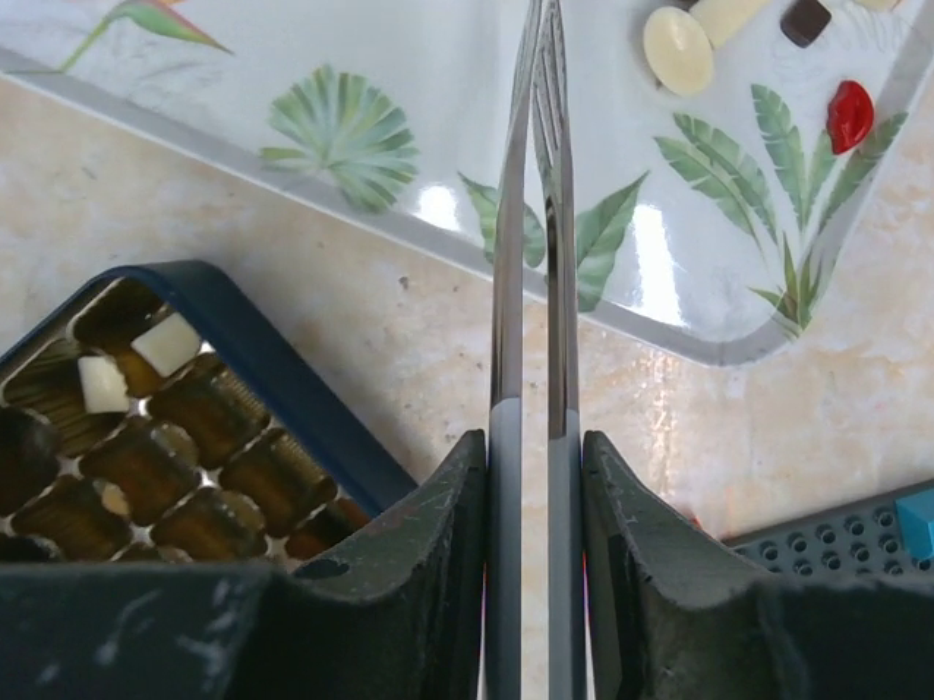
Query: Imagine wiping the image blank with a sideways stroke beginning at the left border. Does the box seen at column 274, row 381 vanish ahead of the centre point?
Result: yes
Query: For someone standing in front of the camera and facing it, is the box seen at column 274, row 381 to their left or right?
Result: right
